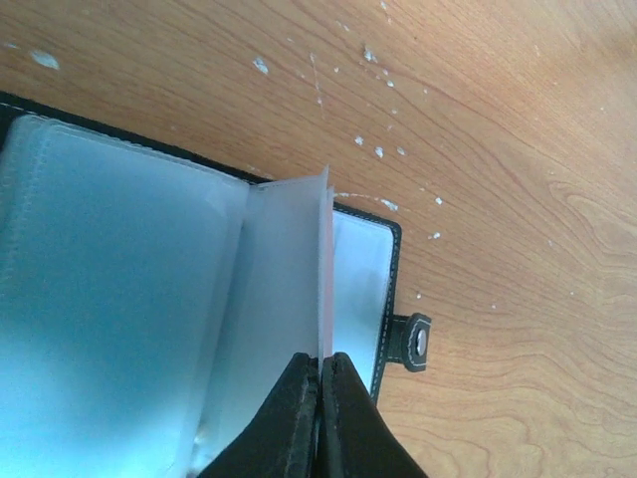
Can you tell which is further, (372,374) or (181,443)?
(372,374)

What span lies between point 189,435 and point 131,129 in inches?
3.78

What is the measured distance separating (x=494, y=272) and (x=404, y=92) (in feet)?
0.380

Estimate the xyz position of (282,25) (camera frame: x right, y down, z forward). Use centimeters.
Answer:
(-1.4, -8.3, 15.1)

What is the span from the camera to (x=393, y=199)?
183mm

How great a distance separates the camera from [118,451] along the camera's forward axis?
0.106 meters

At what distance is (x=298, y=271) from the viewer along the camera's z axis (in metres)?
0.114

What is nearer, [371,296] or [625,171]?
[371,296]

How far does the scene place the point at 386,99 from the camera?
181 mm

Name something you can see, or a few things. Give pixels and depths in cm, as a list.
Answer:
- open card holder (110, 300): 10.4 cm

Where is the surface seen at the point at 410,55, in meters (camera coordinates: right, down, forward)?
(0.045, -0.089, 0.190)

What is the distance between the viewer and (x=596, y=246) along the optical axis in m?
0.302

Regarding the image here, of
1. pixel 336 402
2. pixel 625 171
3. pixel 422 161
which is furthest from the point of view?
pixel 625 171

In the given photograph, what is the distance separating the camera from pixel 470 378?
8.40 inches

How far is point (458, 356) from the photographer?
208 millimetres

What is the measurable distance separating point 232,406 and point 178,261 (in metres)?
0.048

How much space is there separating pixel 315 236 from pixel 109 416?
0.074 metres

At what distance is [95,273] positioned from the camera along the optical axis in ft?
0.335
